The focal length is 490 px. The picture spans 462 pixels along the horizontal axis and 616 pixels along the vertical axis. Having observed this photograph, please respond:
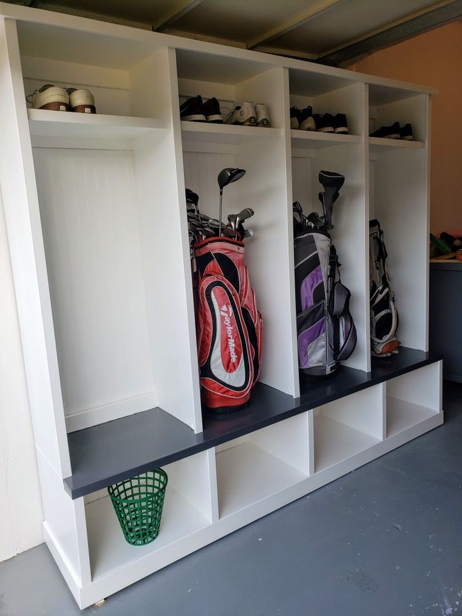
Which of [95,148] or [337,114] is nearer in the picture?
[95,148]

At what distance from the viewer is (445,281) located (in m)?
3.28

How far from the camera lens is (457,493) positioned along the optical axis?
2.06 metres

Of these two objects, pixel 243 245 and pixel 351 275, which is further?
pixel 351 275

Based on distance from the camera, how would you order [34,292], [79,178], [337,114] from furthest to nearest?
[337,114], [79,178], [34,292]

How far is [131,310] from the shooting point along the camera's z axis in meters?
2.06

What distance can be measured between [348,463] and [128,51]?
194 centimetres

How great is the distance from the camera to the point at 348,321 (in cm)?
233

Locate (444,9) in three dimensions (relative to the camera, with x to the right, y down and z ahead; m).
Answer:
(0.93, -1.30, 2.12)

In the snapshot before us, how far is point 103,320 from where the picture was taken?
200cm

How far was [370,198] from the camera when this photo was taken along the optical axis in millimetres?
2906

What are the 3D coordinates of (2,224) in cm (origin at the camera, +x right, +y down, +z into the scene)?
(-81, -29, 172)

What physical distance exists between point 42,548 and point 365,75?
2466 millimetres

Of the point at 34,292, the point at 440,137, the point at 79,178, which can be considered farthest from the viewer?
the point at 440,137

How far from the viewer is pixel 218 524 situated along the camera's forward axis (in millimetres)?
1836

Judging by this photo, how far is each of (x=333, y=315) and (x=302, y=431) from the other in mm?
556

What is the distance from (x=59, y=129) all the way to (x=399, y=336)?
2.16 metres

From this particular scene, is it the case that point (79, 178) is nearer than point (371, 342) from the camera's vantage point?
Yes

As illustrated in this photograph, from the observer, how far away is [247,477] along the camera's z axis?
2.13 metres

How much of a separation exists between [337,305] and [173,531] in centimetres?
120

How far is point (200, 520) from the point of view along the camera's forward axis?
184cm

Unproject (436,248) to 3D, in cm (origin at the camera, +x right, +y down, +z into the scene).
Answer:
(154, -45, 365)

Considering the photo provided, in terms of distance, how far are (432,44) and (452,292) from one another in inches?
84.5
